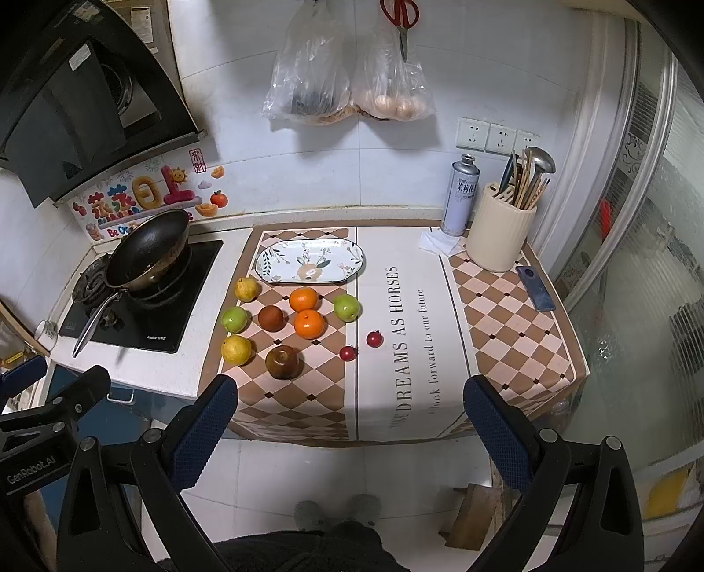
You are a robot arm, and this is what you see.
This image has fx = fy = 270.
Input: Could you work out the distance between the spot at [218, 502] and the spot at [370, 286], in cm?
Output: The distance is about 122.0 centimeters.
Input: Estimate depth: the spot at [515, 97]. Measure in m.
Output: The depth is 0.473 meters.
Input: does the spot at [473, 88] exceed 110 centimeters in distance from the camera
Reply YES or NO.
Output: NO
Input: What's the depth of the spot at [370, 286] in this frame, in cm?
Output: It's 65.2 centimeters away.
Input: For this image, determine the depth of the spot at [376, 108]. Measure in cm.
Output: 47.5 centimeters from the camera.
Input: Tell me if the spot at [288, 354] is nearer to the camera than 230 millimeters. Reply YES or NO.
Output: NO
